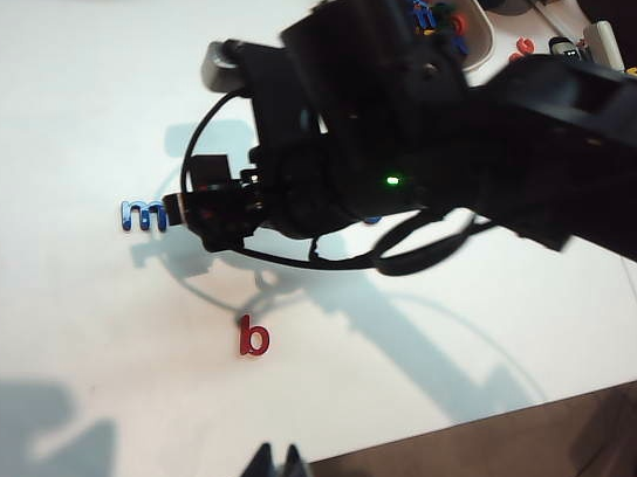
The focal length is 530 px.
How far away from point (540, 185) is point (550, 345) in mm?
394

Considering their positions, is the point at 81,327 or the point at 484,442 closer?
the point at 81,327

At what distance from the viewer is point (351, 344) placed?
461 mm

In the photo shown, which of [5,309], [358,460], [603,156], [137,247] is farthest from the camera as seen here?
[358,460]

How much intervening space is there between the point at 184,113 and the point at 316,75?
0.898 feet

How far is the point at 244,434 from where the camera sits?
1.325ft

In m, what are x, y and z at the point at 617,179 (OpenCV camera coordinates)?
(0.105, -0.021, 0.186)

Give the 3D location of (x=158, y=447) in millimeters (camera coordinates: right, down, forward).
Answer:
(-114, 150, 381)

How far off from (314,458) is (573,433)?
127.6 cm

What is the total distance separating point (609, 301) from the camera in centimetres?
58.7

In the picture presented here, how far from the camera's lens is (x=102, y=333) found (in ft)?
1.299

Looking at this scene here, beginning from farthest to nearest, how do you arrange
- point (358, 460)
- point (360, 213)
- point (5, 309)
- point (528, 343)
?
point (358, 460)
point (528, 343)
point (5, 309)
point (360, 213)

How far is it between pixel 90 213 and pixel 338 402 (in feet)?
0.825

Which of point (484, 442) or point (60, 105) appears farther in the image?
point (484, 442)

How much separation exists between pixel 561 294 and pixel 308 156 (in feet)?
1.281

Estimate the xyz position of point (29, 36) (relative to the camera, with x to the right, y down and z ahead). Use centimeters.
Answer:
(-24.4, -17.1, 46.1)

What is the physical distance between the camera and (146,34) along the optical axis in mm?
503

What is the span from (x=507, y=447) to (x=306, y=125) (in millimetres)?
1287

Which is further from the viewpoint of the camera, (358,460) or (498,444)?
(498,444)

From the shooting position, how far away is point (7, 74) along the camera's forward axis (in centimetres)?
44.3

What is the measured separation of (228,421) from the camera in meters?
0.403

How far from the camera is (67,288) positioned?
0.399 meters

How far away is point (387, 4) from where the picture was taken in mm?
228
